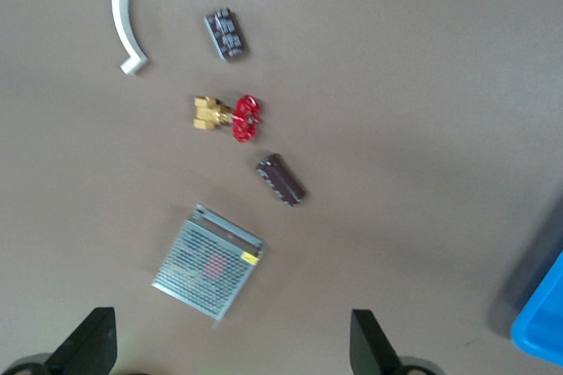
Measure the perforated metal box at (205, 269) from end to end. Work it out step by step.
Actual size ≈ 12.2 cm
Endpoints: (187, 303), (231, 223)
Apparent size = √((231 - 187)² + (303 - 223)²) = 91 px
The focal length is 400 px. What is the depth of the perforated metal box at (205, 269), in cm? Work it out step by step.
Distance from the camera = focal length · actual size / apparent size = 400 · 12.2 / 91 = 53.6 cm
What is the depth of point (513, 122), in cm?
43.2
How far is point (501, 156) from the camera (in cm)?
44.4
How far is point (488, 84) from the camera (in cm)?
42.4
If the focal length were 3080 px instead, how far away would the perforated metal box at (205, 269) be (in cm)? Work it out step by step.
Distance from the camera = focal length · actual size / apparent size = 3080 · 12.2 / 91 = 412.9 cm
